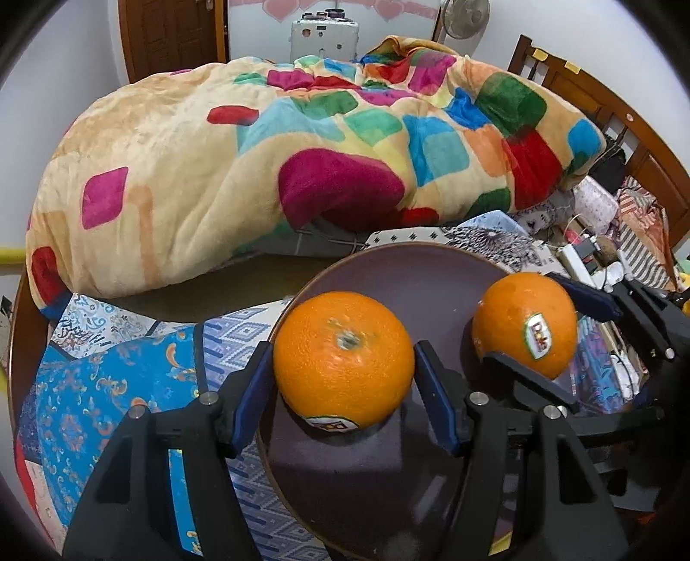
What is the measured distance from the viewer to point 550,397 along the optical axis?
7.7 centimetres

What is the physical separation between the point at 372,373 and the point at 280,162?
9.21 inches

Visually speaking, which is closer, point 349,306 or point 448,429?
point 448,429

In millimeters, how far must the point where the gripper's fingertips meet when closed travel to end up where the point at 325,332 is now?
41

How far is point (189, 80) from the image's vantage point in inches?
16.87

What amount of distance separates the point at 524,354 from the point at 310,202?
0.231 m

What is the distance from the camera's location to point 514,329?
0.339 ft

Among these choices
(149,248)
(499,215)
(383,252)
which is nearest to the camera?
(383,252)

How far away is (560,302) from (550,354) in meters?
0.028

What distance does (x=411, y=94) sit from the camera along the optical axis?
0.445 m

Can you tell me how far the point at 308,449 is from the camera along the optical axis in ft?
0.353

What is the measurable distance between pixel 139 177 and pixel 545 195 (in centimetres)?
66.4

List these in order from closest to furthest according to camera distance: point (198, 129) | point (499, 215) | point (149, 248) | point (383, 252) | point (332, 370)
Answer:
point (332, 370)
point (383, 252)
point (149, 248)
point (198, 129)
point (499, 215)

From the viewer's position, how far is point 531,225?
47.0 centimetres

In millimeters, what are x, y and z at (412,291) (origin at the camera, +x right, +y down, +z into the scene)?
(41, 8, 159)

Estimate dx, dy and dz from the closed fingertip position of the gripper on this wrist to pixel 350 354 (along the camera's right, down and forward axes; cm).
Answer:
(0.2, -0.9, -4.2)

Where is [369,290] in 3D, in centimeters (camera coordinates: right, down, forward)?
(1.4, 0.7, 15.4)

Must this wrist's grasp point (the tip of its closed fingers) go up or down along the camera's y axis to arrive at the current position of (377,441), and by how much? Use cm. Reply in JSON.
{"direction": "down", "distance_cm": 4.8}

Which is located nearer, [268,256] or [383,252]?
[383,252]

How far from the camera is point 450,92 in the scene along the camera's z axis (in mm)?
484

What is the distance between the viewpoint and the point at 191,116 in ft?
1.009

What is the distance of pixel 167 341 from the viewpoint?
13.8 centimetres

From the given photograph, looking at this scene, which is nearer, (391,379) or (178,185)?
(391,379)

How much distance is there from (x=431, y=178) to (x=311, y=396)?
1.169 feet

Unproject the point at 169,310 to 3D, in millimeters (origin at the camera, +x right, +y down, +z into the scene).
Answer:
(-221, 41, 279)

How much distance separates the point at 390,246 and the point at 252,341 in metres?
0.103

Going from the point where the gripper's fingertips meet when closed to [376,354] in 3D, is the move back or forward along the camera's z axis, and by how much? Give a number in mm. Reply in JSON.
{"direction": "back", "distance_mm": 40}
